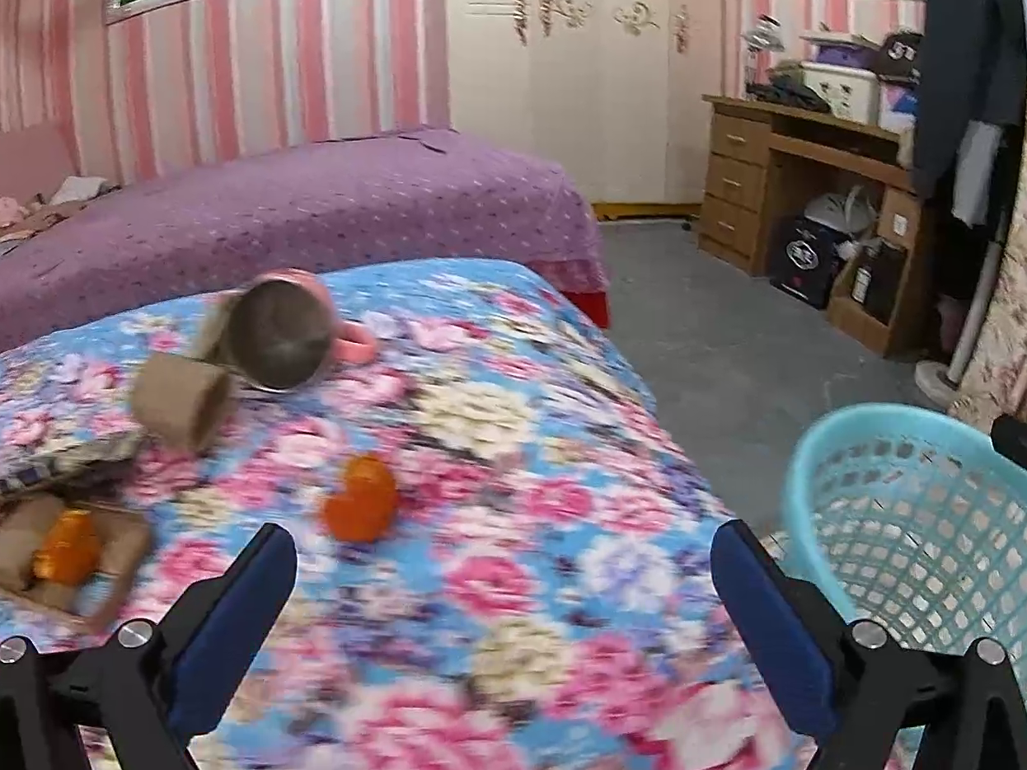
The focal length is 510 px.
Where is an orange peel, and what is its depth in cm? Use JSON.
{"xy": [358, 497], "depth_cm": 21.2}
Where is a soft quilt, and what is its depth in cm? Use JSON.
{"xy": [501, 728], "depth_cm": 14.5}
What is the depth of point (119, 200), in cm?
150.4
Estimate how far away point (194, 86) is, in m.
2.06
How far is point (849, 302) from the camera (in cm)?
147.4
